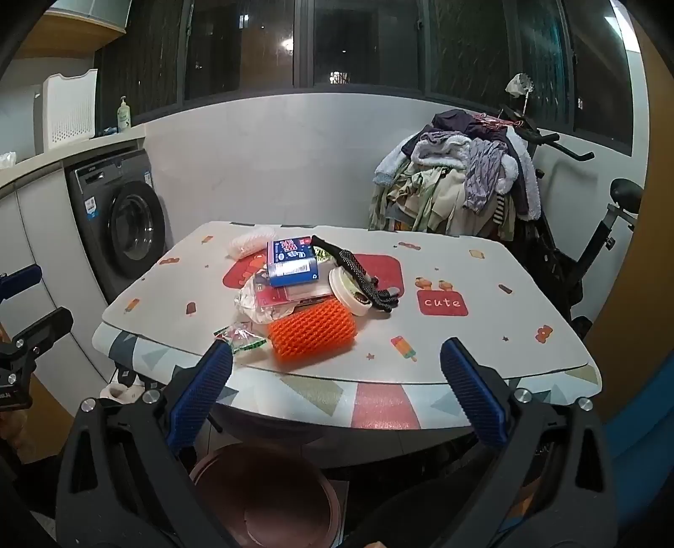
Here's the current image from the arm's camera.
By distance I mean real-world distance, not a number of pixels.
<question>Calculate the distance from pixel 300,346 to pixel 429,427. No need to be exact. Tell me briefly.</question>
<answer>About 8 inches apart.</answer>
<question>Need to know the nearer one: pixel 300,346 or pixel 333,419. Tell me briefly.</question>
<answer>It looks like pixel 333,419 is nearer.</answer>
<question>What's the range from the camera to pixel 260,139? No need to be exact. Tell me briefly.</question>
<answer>46 inches.</answer>
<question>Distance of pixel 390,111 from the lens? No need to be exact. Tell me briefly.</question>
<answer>Roughly 46 inches from the viewpoint.</answer>
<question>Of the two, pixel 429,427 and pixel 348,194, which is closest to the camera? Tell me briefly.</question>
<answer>Pixel 429,427 is closer.</answer>
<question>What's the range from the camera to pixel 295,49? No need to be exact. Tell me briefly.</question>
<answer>I'd estimate 41 inches.</answer>
